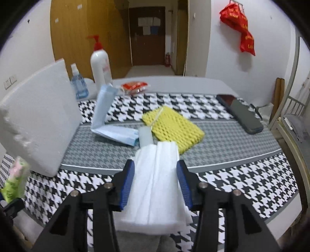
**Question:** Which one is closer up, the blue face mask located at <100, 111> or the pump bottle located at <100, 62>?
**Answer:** The nearer one is the blue face mask.

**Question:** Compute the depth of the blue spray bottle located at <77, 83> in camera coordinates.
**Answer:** 31.0 cm from the camera.

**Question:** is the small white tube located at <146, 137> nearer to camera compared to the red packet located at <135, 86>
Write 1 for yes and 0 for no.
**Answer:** 1

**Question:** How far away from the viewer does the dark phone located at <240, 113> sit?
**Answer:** 24.9 cm.

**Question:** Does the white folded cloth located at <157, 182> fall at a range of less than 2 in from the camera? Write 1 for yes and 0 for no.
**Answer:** 0

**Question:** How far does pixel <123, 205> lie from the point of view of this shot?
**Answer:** 6.7 cm from the camera.

